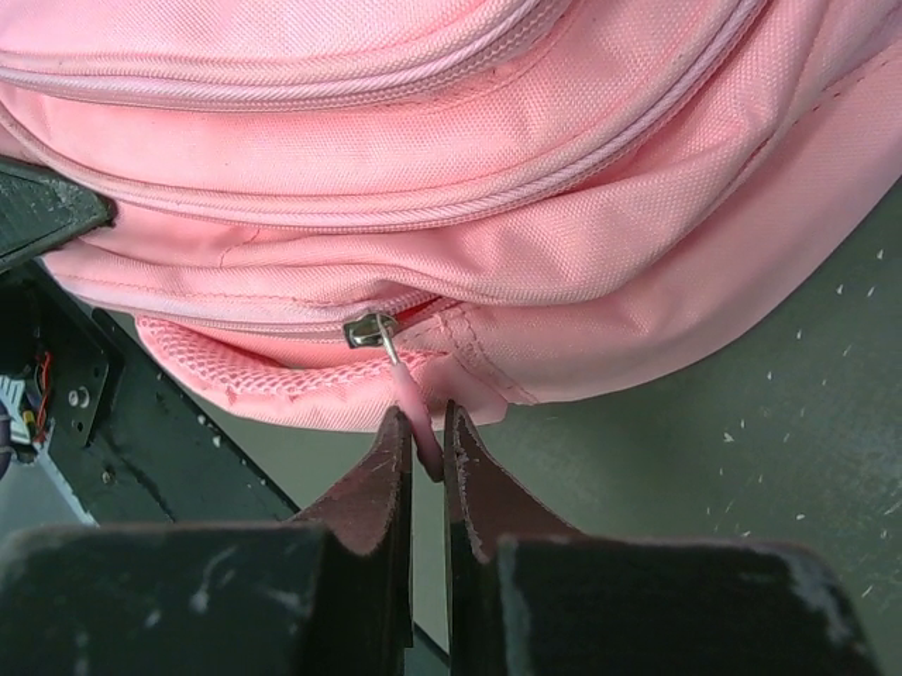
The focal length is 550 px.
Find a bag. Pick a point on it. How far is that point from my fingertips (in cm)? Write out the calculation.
Where the fingertips would meet: pixel (437, 417), depth ≈ 14.9 cm
Bag: pixel (571, 193), depth ≈ 11.6 cm
Forward = object depth - fingertip depth = 11.6 - 14.9 = -3.3 cm
Right of the fingertips ≈ 2.9 cm
Down from the fingertips ≈ -5.1 cm
Total distance = √(forward² + right² + down²) = √((-3.3)² + 2.9² + (-5.1)²) = 6.7 cm
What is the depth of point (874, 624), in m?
0.150
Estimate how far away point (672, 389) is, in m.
0.176
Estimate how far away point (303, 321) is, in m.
0.145
